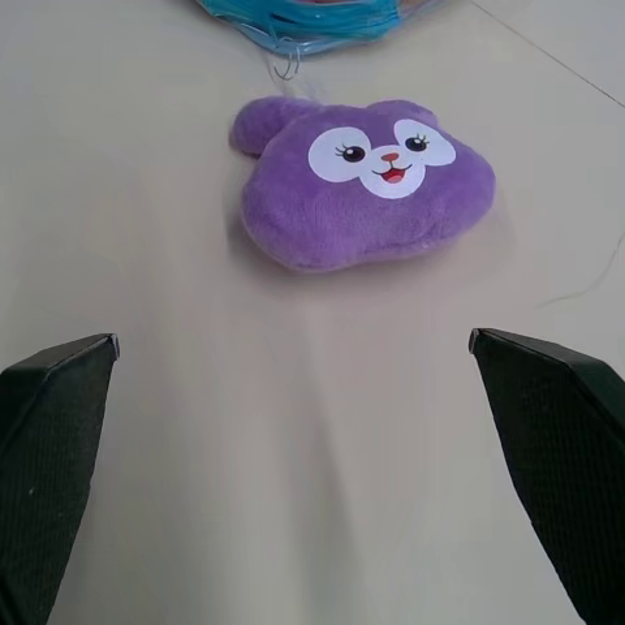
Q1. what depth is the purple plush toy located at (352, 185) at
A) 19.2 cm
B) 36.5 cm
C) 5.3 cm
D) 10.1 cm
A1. A

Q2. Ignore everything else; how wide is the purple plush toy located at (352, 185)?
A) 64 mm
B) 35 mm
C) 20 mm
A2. A

